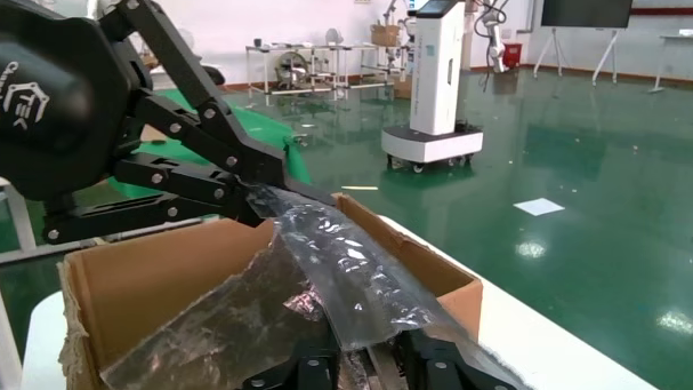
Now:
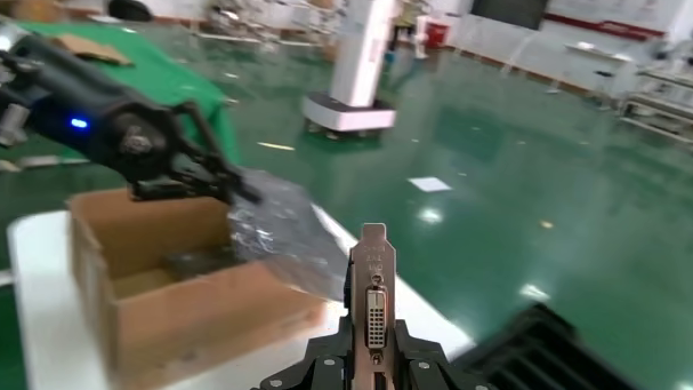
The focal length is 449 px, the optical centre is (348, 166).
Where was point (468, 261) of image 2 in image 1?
[610, 292]
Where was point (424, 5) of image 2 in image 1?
[498, 13]
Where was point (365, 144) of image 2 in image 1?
[455, 173]
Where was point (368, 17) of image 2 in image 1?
[439, 38]
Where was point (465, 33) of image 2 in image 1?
[540, 48]
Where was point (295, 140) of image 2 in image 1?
[379, 179]
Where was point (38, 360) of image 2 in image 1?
out of view
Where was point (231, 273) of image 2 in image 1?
hidden
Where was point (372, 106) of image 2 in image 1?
[457, 132]
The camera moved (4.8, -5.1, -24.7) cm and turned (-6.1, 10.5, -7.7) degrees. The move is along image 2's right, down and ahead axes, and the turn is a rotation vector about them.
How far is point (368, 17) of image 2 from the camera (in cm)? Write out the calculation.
Match in image 1: (439, 38)
Lens distortion: small
Corrected for the turn = (439, 38) rotated by (6.1, -10.5, 7.7) degrees = (377, -4)
Disparity in y = -4 - 17 = -21 px
Pixels from centre = -4 - 166 = -170 px
Depth = (focal length · move down - pixels from centre · move ahead) / disparity = (449 · (-5.1) - (-170) · (-24.7)) / (-21) = (-2289.9 - 4199) / (-21) = -6488.9 / (-21) = 309.0 cm
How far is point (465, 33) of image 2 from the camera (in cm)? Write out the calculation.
Match in image 1: (540, 48)
Lens distortion: small
Corrected for the turn = (540, 48) rotated by (6.1, -10.5, 7.7) degrees = (470, 25)
Disparity in y = 25 - 33 = -8 px, too small to triangulate
Depth by eye ≈ 759.9 cm
